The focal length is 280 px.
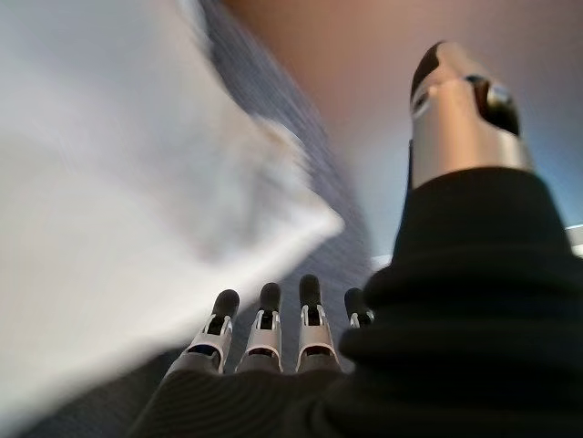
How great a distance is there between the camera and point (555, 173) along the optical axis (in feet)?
1.361

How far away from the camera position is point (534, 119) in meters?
0.424
